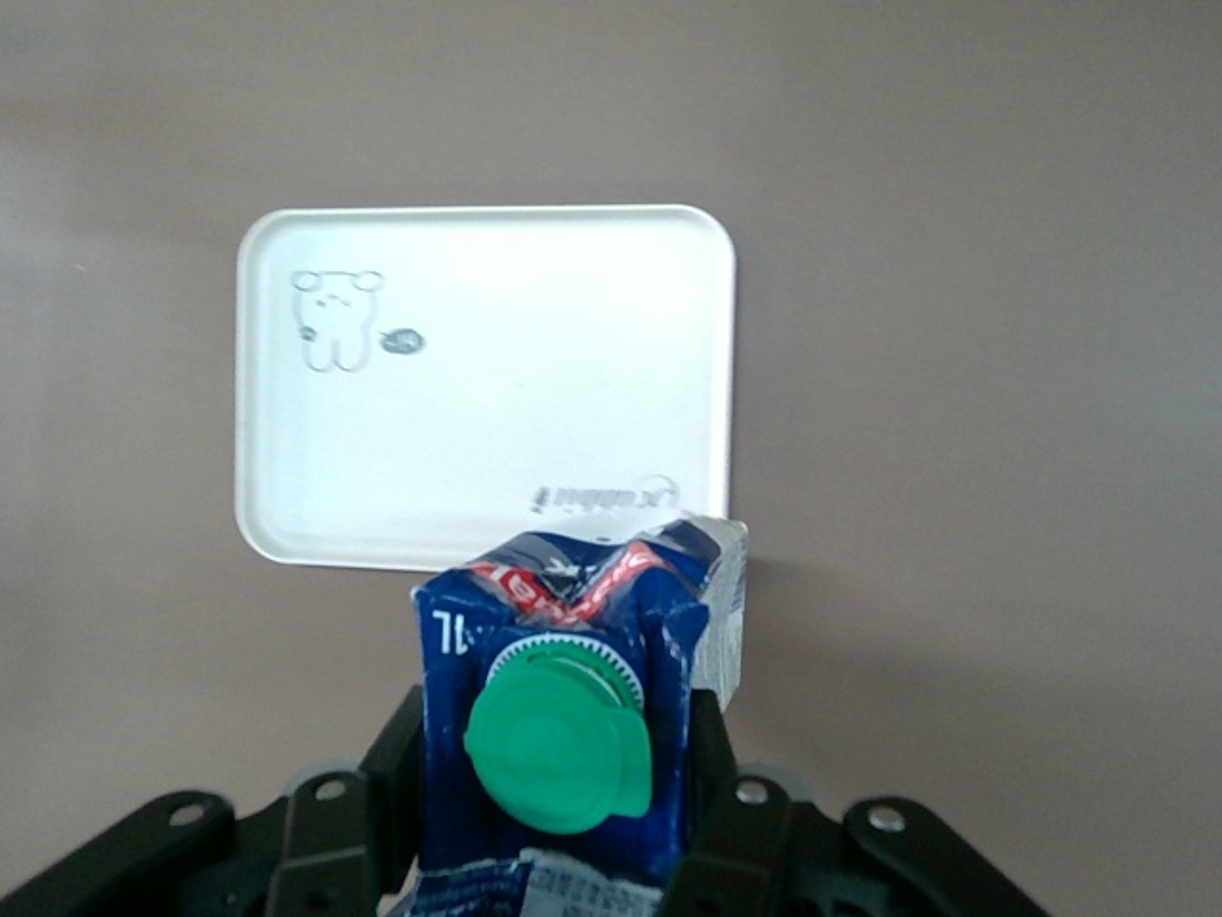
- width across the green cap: 30 mm.
